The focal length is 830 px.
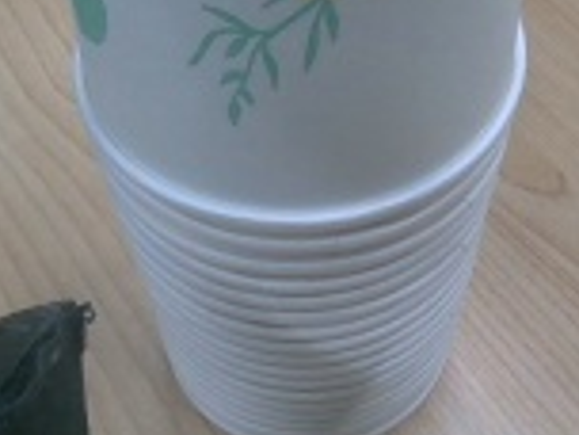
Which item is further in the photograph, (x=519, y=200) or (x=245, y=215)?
(x=519, y=200)

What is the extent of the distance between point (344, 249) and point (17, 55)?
0.616ft

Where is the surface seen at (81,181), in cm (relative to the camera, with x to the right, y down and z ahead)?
(-6.0, -1.0, 24.4)

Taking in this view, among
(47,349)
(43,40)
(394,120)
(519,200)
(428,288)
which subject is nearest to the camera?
(47,349)

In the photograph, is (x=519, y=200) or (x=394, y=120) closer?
(x=394, y=120)

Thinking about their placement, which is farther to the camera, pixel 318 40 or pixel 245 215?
pixel 245 215

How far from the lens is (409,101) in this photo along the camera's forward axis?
0.349 feet

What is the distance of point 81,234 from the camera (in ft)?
0.764

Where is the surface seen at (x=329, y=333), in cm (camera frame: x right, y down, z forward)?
(0.7, 2.1, 14.5)

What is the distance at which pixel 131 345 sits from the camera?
0.212 m

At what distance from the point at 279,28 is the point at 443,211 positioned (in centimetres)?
4.5

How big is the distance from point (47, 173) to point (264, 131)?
0.155 metres

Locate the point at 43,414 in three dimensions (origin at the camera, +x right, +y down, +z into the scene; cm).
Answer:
(-2.5, 2.0, 8.3)

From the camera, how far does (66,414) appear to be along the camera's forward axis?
0.296 ft

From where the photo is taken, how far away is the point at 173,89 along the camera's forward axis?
105 mm

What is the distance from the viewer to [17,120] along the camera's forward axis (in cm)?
25.8

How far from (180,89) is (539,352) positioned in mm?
136

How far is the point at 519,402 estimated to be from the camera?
198mm

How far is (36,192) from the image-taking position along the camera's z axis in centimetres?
24.2

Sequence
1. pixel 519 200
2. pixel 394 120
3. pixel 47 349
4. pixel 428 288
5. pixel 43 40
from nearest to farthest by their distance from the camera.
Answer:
1. pixel 47 349
2. pixel 394 120
3. pixel 428 288
4. pixel 519 200
5. pixel 43 40

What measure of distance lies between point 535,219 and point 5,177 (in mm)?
152

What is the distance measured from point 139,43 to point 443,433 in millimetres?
129

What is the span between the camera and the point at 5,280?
0.225 m
